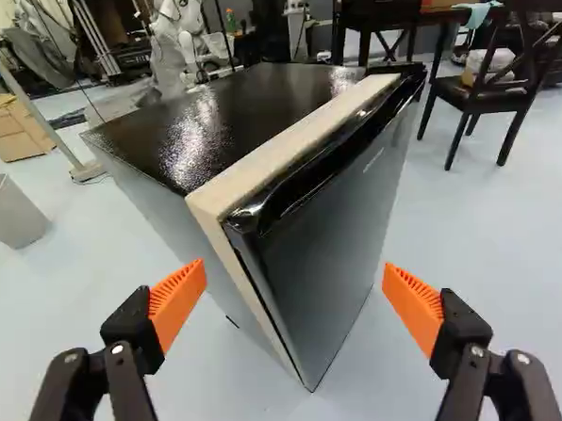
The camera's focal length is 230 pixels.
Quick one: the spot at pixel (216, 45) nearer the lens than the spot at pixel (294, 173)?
no
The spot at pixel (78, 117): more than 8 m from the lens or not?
no
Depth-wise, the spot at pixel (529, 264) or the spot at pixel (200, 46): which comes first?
Looks like the spot at pixel (529, 264).
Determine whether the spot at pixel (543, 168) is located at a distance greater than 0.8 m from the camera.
yes
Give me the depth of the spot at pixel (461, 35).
Close to 3.26 m.
